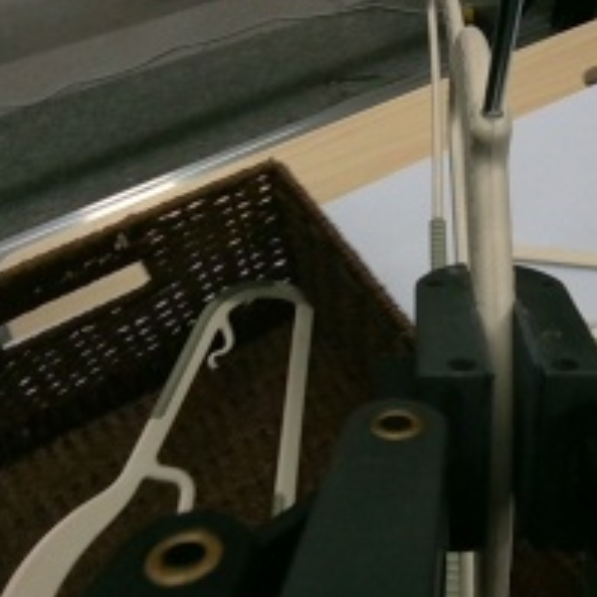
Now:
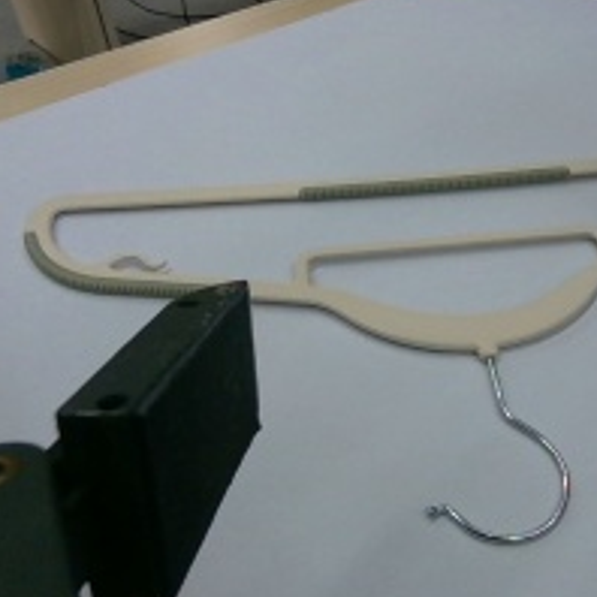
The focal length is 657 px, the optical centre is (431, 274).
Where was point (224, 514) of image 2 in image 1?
out of view
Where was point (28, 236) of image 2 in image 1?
hidden
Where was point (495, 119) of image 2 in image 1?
out of view
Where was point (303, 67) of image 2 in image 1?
out of view
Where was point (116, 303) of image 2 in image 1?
hidden
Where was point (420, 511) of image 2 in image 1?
out of view
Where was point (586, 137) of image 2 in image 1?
out of view
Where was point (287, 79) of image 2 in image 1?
out of view
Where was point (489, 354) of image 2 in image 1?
out of view
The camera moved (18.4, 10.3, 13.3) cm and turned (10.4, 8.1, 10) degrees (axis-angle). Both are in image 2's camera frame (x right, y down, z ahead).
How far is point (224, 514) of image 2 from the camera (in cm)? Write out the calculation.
Same point in image 1: out of view, so can't triangulate
Depth by eye ≈ 22.1 cm
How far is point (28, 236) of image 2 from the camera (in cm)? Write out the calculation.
Same point in image 1: hidden, so can't triangulate
Depth by eye ≈ 31.5 cm
